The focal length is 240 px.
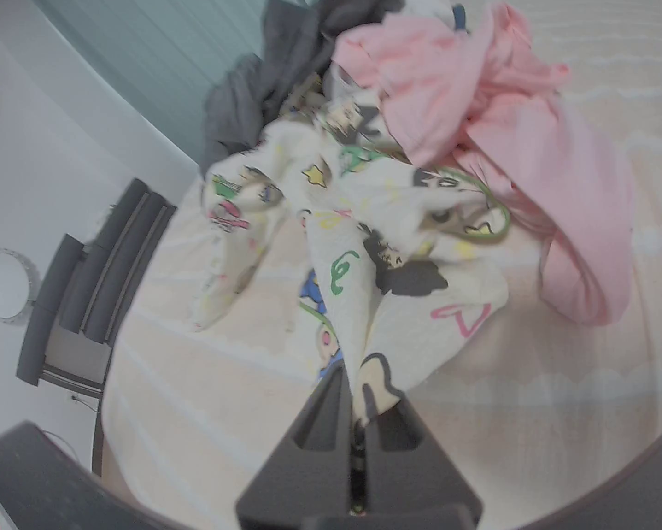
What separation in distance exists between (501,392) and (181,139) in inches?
93.99

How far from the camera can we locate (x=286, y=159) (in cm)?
21.7

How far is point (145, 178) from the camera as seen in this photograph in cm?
156.6

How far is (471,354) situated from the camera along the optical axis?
113 mm

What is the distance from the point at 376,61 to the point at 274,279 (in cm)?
21.3

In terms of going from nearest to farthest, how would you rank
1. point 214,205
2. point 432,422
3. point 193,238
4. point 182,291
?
point 432,422
point 214,205
point 182,291
point 193,238

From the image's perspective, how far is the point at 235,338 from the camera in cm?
21.7

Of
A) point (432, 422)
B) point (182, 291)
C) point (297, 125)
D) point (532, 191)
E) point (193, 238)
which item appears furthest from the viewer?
point (193, 238)

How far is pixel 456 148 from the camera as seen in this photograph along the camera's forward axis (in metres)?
0.135

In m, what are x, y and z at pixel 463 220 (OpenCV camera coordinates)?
(0.073, -0.023, 0.117)

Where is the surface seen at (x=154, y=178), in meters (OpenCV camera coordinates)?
(-1.466, -0.660, 1.628)

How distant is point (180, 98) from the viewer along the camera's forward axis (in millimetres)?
1345

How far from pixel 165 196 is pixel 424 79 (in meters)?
2.204

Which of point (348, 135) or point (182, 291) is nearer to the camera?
point (348, 135)

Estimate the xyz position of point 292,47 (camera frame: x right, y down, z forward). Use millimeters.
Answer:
(-40, -200, 167)

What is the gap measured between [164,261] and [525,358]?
1.888 ft

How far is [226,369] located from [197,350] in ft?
0.207

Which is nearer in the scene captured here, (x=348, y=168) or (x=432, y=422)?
(x=432, y=422)

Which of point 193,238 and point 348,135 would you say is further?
point 193,238

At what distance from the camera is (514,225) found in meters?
0.120

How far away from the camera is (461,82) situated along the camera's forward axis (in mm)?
99

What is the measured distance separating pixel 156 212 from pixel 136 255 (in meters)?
0.383

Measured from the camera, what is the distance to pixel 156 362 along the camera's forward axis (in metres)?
0.287
